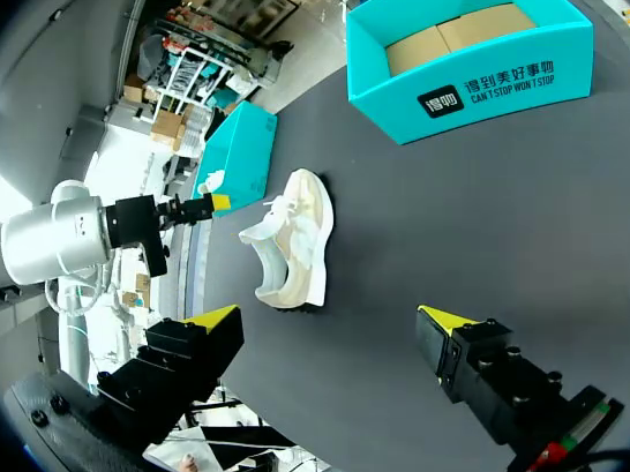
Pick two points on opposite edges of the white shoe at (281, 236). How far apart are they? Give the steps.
Real size ≈ 15.7 cm
Edge pixels: (240, 232), (325, 242)
Apparent size = √((325 − 240)² + (242 − 232)²) = 86 px
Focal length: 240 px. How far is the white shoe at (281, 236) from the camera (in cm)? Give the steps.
Distance from the camera = focal length × real size / apparent size = 240 × 15.7 / 86 = 43.8 cm
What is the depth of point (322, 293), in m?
0.436
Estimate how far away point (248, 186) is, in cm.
65.5
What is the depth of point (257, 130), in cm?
69.7
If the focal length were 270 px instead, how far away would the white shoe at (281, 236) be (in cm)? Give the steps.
Distance from the camera = focal length × real size / apparent size = 270 × 15.7 / 86 = 49.3 cm
